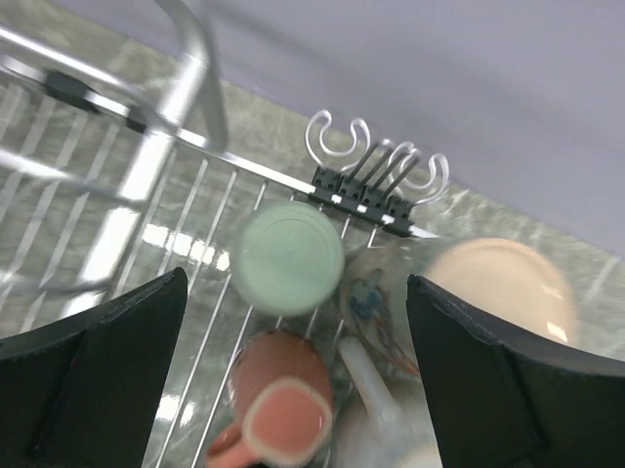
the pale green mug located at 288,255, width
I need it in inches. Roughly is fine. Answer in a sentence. The true width of the pale green mug located at 288,255 is 2 in.
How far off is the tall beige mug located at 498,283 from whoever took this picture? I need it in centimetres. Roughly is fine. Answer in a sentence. The distance between the lens and the tall beige mug located at 498,283 is 16 cm.
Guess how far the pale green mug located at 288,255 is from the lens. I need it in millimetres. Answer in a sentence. The camera sees the pale green mug located at 288,255 at a depth of 184 mm.
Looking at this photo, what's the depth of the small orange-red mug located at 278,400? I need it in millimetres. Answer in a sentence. Along the camera's viewing axis, the small orange-red mug located at 278,400 is 197 mm out.
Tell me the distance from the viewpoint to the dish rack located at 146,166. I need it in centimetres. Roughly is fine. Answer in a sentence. The dish rack located at 146,166 sits 13 cm from the camera.
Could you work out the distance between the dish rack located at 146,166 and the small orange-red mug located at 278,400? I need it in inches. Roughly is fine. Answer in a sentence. The distance of the dish rack located at 146,166 from the small orange-red mug located at 278,400 is about 5 in.
